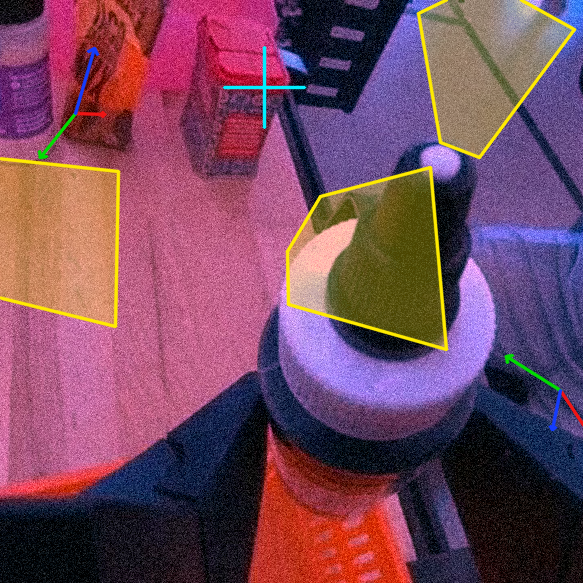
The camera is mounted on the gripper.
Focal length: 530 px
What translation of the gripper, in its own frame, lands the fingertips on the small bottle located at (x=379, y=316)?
0 mm right / 30 mm up / 34 mm back.
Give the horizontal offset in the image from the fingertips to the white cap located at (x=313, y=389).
8 mm left.
